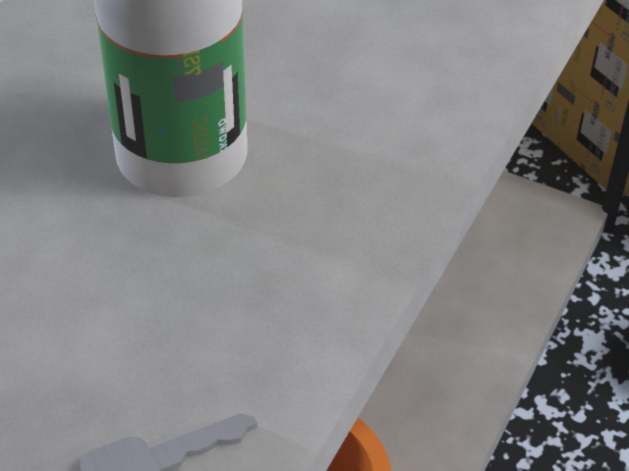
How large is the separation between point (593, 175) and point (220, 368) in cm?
50.1

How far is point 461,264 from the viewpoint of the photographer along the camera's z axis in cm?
76.3

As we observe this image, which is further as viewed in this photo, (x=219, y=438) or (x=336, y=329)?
(x=336, y=329)

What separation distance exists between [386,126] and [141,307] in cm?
10.8

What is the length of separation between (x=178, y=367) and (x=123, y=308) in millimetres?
27

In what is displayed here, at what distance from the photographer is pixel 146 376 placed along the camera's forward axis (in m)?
0.38

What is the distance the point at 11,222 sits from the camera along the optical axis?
0.41 meters

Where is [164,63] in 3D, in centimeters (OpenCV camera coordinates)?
(-4.2, -4.9, 38.1)

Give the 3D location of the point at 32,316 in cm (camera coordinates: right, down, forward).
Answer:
(-8.2, 2.3, 38.9)

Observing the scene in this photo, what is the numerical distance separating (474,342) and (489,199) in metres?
0.11

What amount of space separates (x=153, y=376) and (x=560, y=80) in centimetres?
50.2

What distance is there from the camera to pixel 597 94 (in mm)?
793

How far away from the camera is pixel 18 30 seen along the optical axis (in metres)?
0.48

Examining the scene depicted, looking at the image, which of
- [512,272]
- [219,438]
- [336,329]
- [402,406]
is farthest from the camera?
[512,272]

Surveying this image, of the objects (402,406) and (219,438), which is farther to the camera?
(402,406)

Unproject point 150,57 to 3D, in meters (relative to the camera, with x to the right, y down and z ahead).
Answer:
(-0.046, -0.050, 0.380)

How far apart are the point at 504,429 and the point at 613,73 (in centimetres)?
21.8

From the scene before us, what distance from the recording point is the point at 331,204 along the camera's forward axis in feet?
1.38

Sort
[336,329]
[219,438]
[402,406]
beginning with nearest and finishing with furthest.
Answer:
[219,438], [336,329], [402,406]

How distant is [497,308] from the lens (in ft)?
2.43

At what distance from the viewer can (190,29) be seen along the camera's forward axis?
14.72 inches

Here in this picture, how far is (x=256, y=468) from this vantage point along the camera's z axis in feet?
1.17
